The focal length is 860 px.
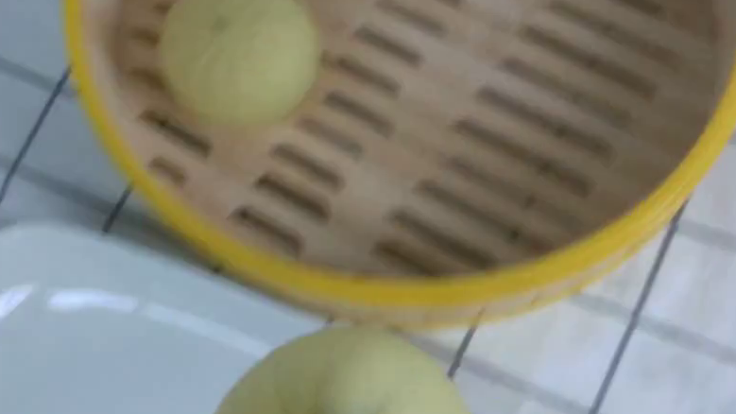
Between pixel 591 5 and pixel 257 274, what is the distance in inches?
5.83

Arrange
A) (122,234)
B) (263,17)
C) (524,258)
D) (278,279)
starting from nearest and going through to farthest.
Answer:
(278,279), (524,258), (263,17), (122,234)

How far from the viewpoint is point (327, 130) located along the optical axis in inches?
11.87

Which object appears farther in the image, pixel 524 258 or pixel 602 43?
pixel 602 43

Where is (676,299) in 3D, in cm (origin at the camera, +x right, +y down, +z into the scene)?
(10.7, 3.2, 30.7)

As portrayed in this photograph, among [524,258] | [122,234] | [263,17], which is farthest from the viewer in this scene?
[122,234]

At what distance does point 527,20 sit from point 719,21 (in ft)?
0.202

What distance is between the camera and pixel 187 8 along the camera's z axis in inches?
11.76

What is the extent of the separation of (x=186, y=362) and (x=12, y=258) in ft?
0.254

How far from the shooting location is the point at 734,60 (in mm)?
259

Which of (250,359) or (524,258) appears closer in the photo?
(524,258)

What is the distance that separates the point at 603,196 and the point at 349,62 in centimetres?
10.0

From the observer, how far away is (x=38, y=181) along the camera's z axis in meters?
0.350

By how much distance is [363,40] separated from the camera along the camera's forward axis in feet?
1.046

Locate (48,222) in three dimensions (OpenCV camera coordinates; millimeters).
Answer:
(-131, 6, 344)

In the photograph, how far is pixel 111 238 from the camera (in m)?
0.308

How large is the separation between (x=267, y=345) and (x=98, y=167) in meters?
0.111

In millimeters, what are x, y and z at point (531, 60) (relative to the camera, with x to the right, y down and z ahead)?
(56, -50, 304)

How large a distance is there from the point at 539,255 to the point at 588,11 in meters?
0.089

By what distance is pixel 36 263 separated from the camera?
31.4 cm

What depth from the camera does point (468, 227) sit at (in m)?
0.284

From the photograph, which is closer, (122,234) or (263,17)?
(263,17)

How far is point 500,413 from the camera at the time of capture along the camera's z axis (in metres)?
0.302
